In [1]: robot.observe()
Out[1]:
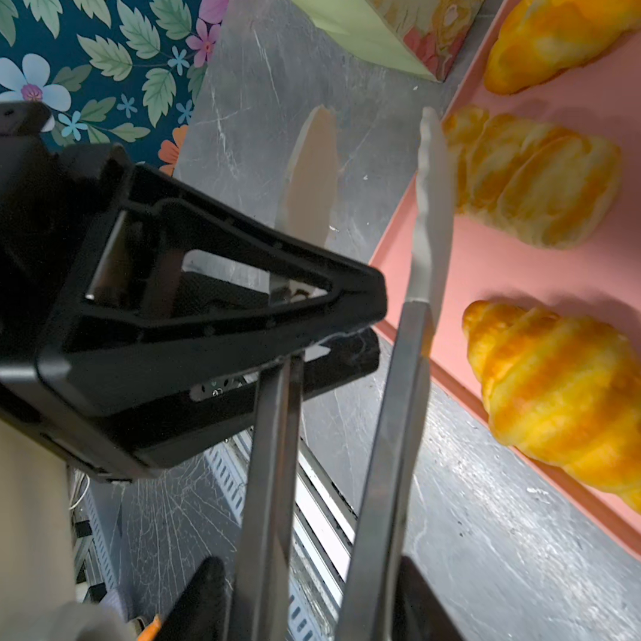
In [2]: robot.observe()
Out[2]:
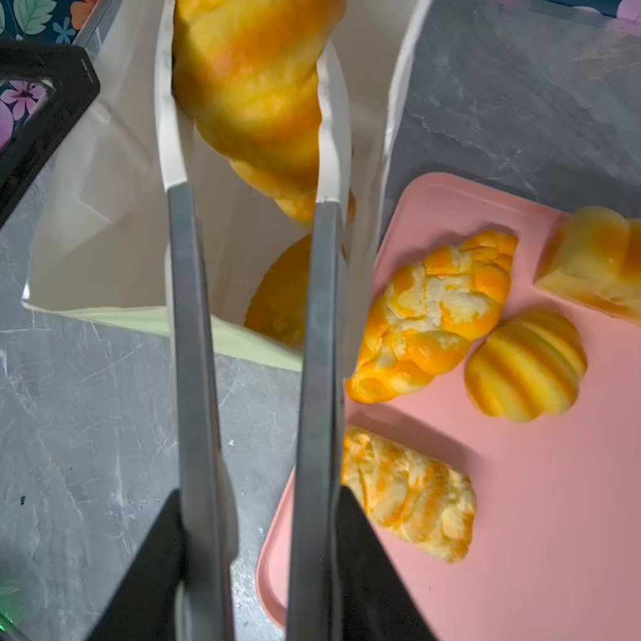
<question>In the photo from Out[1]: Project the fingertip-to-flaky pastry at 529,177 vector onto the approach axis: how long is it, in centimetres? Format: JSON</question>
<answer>{"estimate_cm": 17.2}</answer>
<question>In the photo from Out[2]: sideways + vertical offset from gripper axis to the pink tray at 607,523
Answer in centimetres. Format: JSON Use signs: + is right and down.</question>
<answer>{"right_cm": 26.0, "down_cm": 21.4}</answer>
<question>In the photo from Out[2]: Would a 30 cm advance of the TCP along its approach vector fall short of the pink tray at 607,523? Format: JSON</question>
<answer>{"estimate": false}</answer>
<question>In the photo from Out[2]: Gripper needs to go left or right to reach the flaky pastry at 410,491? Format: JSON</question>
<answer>{"estimate": "right"}</answer>
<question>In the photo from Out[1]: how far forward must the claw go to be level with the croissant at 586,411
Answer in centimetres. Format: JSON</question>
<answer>{"estimate_cm": 10.1}</answer>
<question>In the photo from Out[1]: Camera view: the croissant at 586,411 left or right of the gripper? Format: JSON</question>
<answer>{"estimate": "right"}</answer>
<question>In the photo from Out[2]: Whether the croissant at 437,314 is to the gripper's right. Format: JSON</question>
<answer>{"estimate": true}</answer>
